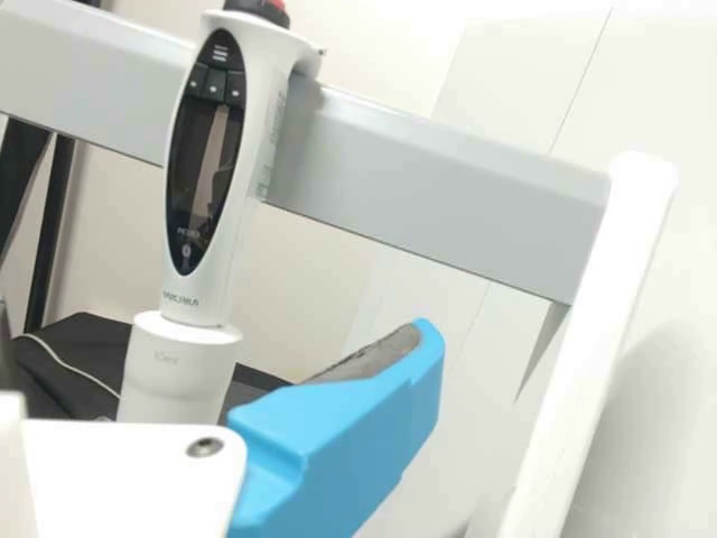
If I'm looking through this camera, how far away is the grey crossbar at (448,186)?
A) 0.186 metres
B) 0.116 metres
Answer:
A
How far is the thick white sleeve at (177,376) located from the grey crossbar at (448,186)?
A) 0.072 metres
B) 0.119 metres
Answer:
B
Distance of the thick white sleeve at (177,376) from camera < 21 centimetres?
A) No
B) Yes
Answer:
B
